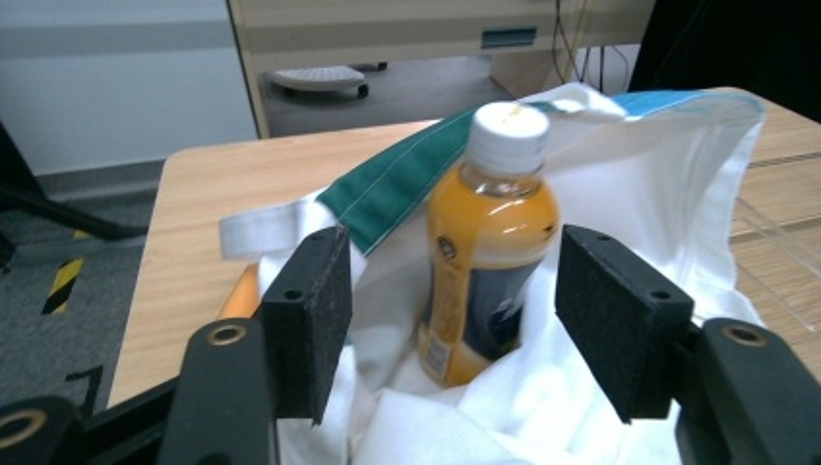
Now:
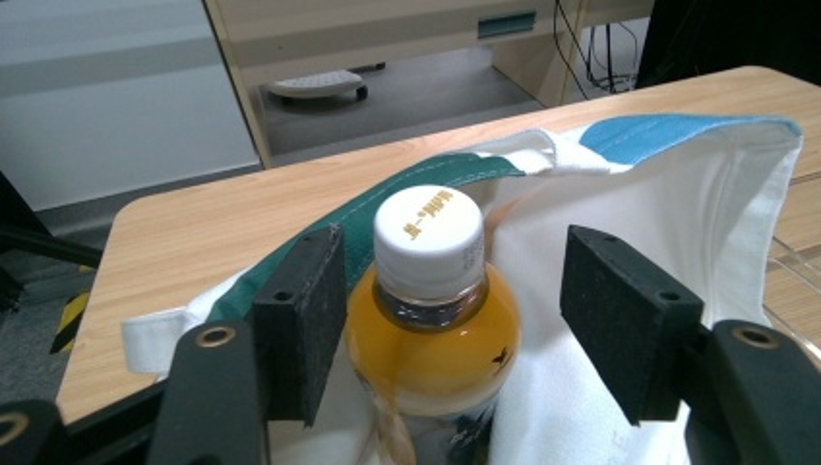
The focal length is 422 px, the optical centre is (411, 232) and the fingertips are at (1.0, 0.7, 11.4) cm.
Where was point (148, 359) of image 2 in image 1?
[253, 241]
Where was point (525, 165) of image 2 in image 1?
[566, 107]
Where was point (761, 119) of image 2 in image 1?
[735, 95]
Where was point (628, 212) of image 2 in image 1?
[627, 177]
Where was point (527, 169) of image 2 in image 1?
[567, 109]
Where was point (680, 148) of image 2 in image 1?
[675, 117]
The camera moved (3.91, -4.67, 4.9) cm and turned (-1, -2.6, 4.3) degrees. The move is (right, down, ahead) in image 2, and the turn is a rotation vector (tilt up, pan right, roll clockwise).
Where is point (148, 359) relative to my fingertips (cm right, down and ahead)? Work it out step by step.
Match in image 1: (253, 241)
Lens distortion: small
Corrected for the turn = (253, 241) rotated by (1, 2.6, -4.3) degrees = (275, 244)
Disparity in x = 275 - 148 = 127 px
Pixels from centre = 275 - 411 = -136 px
Depth = (focal length × move right - pixels from centre × move ahead) / disparity = (422 × 3.91 - (-136) × 4.9) / 127 = (1650.02 - (-666.4)) / 127 = 2316.42 / 127 = 18.2 cm
Right of the camera = (x - centre x) × depth / focal length = (148 - 411) × 18.2 / 422 = -11.3 cm
Down from the camera = (y - centre y) × depth / focal length = (359 - 232) × 18.2 / 422 = 5.5 cm
Offset = (right, down, depth) - fingertips = (-11.3, 5.5, 18.2) - (1.0, 0.7, 11.4) = (-12.3, 4.8, 6.8) cm
Would closing now pinch that exact spot? no
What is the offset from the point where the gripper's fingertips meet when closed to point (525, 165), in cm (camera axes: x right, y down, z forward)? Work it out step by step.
Match in image 1: (566, 107)
Lens distortion: small
Corrected for the turn = (566, 107) rotated by (1, 2.6, -4.3) degrees = (579, 84)
Disparity in y = 84 - 165 = -81 px
Pixels from centre = 84 - 232 = -148 px
Depth = (focal length × move down - pixels from centre × move ahead) / disparity = (422 × (-4.67) - (-148) × 4.9) / (-81) = (-1970.74 - (-725.2)) / (-81) = -1245.54 / (-81) = 15.4 cm
Right of the camera = (x - centre x) × depth / focal length = (525 - 411) × 15.4 / 422 = 4.2 cm
Down from the camera = (y - centre y) × depth / focal length = (165 - 232) × 15.4 / 422 = -2.4 cm
Offset = (right, down, depth) - fingertips = (4.2, -2.4, 15.4) - (1.0, 0.7, 11.4) = (3.2, -3.1, 4.0) cm
Would closing now pinch that exact spot? no
